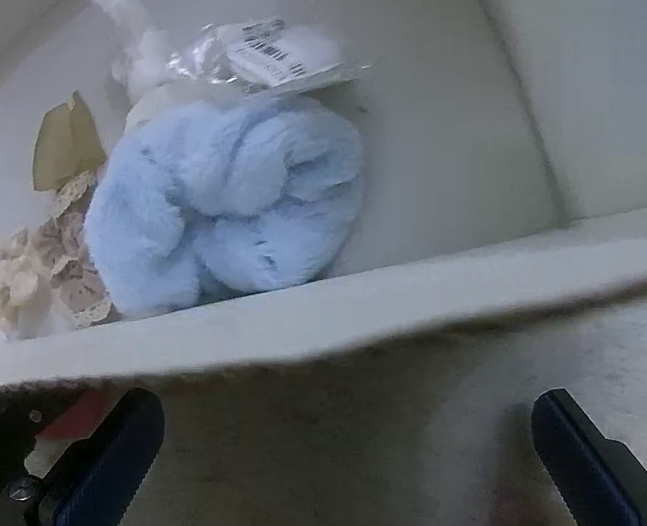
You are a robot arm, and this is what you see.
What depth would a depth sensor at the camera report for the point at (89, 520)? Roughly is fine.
67 millimeters
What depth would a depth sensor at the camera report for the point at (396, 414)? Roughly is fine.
133 millimeters
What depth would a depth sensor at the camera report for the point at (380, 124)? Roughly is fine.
145 millimeters
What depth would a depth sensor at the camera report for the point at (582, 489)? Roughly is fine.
74 millimeters
